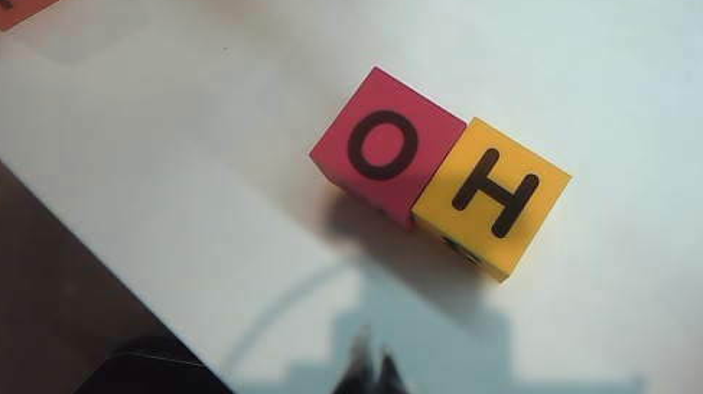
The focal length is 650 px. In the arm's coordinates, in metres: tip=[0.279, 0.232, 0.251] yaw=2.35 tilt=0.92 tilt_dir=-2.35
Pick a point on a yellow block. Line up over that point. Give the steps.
Yellow block: pixel (494, 189)
Spot straight below the gripper: (423, 367)
Offset right in the picture ≈ 0.029 m
Offset up in the picture ≈ 0.071 m
Picture right, in the arm's axes = (cos(yaw), sin(yaw)) = (cos(2.35), sin(2.35)) = (-0.703, 0.711)
Picture up, in the arm's axes = (-sin(yaw), cos(yaw)) = (-0.711, -0.703)
Move = offset right × picture right + offset up × picture up = 0.029 × (-0.703, 0.711) + 0.071 × (-0.711, -0.703) = (-0.071, -0.029) m
Goal = tip + move = (0.279, 0.232) + (-0.071, -0.029) = (0.208, 0.203) m
Distance to move = √((-0.071)² + (-0.029)²) = 0.077 m
Lined up before moving (within 0.02 m)? 0.077 ≥ 0.02, so no
